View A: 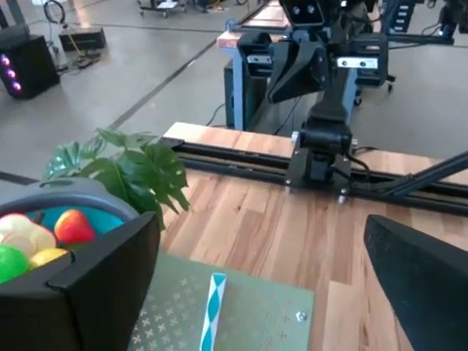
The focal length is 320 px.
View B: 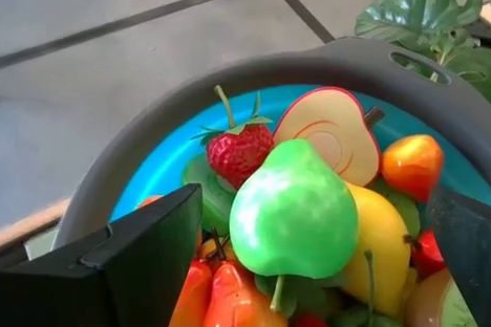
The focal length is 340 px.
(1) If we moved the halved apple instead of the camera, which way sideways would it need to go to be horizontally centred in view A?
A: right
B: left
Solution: A
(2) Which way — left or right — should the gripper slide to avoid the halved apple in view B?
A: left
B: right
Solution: A
